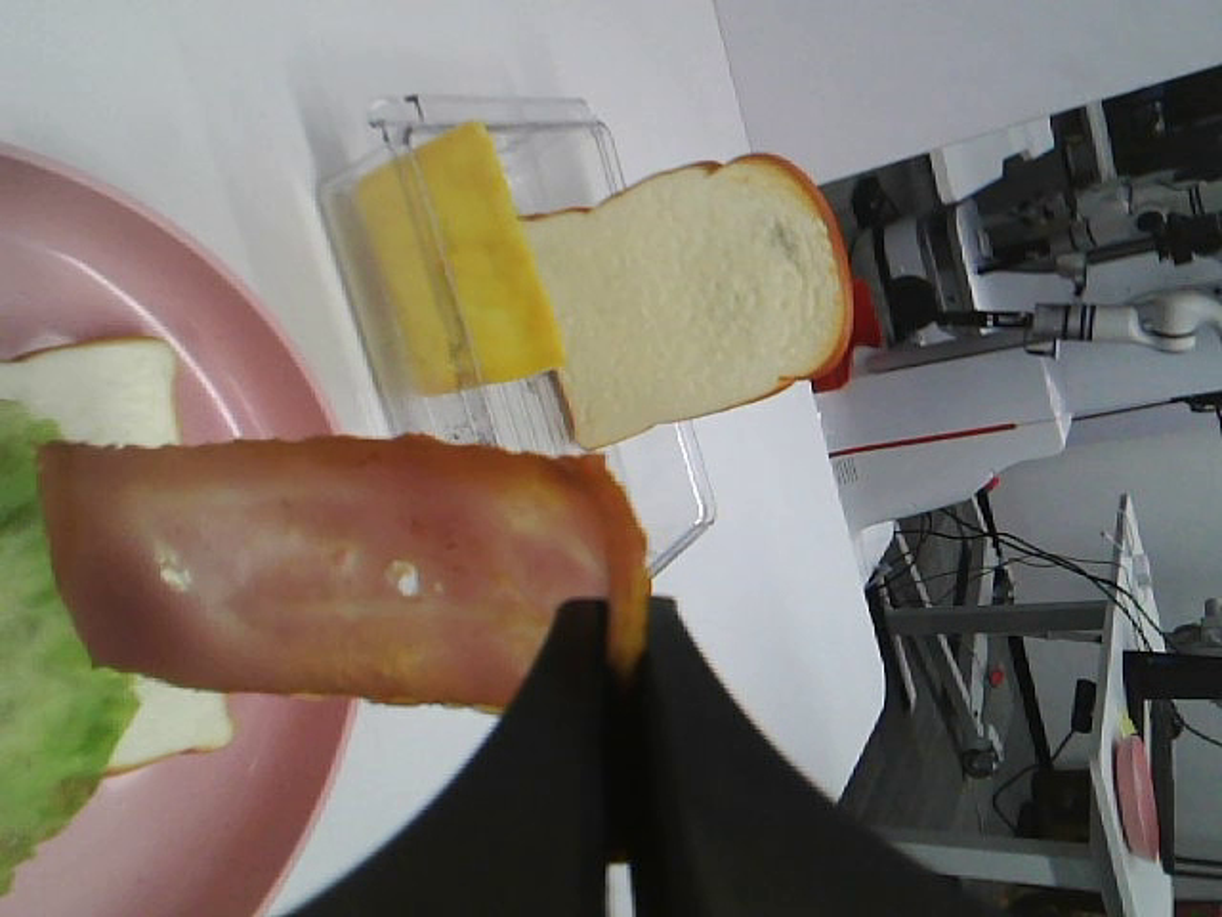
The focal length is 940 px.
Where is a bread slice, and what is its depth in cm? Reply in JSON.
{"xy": [697, 291], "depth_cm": 38.6}
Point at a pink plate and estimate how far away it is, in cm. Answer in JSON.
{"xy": [184, 835], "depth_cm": 24.8}
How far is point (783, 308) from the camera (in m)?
0.377
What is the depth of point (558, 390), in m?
0.428
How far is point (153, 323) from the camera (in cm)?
25.7
